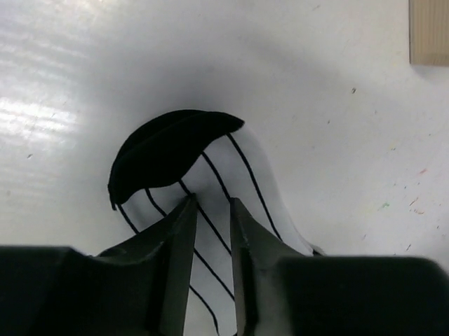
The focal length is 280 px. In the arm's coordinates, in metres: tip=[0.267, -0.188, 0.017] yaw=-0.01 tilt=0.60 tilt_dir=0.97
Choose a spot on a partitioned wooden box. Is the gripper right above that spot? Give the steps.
Partitioned wooden box: pixel (429, 14)
Spot straight below the gripper: (207, 194)
Error right in the image ≈ 0.118 m
Error up in the image ≈ 0.095 m
Image right, in the arm's axes = (cos(yaw), sin(yaw)) = (cos(-0.01), sin(-0.01)) = (1.000, -0.010)
Image up, in the arm's axes = (-sin(yaw), cos(yaw)) = (0.010, 1.000)
Move = error right * image right + error up * image up = 0.118 * (1.000, -0.010) + 0.095 * (0.010, 1.000) = (0.119, 0.094) m
Target = tip + move = (0.267, -0.188) + (0.119, 0.094) = (0.386, -0.094) m
Length of the move = sqrt(0.119^2 + 0.094^2) = 0.152 m
Lined up (within 0.02 m)? 0.152 >= 0.02, so no
